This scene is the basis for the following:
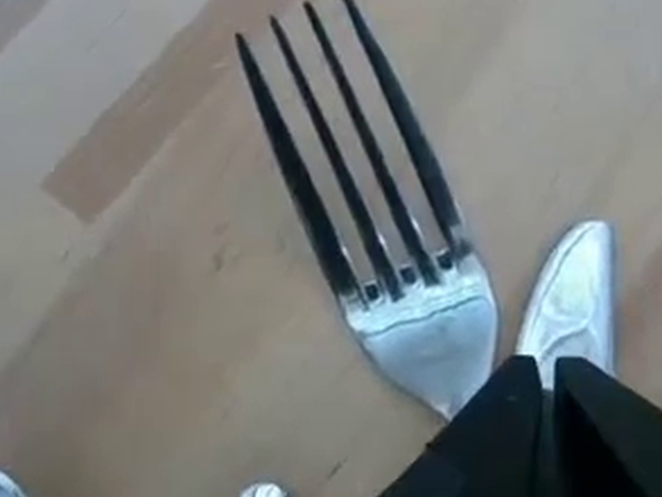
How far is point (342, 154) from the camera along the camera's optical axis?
0.151 m

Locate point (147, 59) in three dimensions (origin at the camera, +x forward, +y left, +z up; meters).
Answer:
(0.169, 0.039, 0.041)

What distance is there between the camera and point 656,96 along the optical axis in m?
0.145

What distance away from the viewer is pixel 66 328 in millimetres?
156

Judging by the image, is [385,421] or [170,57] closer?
[385,421]

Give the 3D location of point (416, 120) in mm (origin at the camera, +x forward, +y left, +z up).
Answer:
(152, -18, 26)

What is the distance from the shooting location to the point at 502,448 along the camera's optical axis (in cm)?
7.0

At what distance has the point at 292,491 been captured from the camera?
0.135 m

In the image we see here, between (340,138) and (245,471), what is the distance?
67 mm

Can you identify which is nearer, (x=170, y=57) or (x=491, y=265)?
(x=491, y=265)

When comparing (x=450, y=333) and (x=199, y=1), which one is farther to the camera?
(x=199, y=1)

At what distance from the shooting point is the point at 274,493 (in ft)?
0.437

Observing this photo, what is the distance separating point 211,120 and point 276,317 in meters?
0.046

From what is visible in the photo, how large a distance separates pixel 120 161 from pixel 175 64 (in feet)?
0.080

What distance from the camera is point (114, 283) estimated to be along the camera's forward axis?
157mm

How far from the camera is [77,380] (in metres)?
0.152

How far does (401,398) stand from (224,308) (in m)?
0.039

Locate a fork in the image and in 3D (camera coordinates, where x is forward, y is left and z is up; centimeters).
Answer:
[428, 326], at (13.7, -1.9, -1.5)
